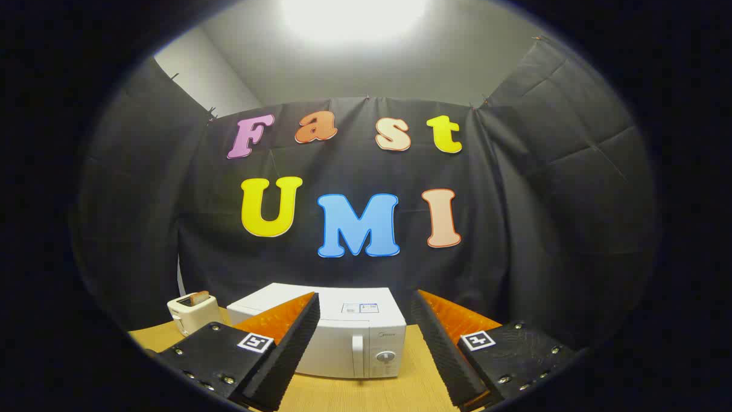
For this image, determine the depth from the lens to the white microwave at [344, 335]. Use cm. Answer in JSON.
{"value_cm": 30.7}
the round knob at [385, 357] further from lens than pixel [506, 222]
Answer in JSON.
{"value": false}
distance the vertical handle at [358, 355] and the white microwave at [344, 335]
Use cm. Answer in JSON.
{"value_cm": 5.9}
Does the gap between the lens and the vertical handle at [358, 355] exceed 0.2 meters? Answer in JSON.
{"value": true}
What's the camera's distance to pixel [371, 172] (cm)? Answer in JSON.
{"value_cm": 90.3}
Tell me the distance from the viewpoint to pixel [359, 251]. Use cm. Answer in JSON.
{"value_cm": 80.7}
